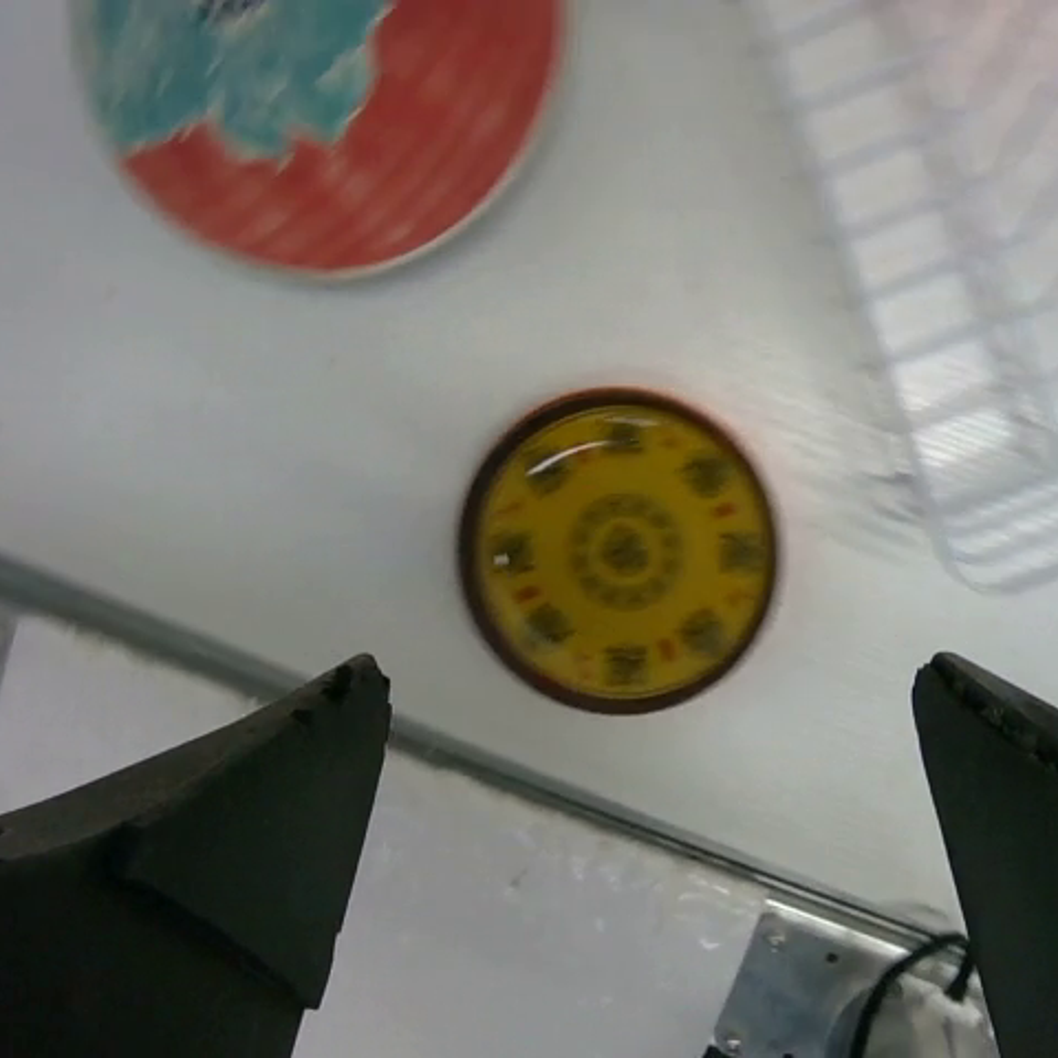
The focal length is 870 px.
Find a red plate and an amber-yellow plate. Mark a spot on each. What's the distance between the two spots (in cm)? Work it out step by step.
Red plate: at (366, 192), depth ≈ 37.6 cm
Amber-yellow plate: at (616, 541), depth ≈ 41.0 cm
Difference in the image plane ≈ 18.6 cm
Depth difference = 41.0 - 37.6 = 3.4 cm
Distance = sqrt(difference in the image plane^2 + depth difference^2) = sqrt(18.6^2 + 3.4^2) = 18.9 cm
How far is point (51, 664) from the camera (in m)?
0.438
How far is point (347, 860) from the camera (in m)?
0.127
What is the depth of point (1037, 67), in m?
0.379
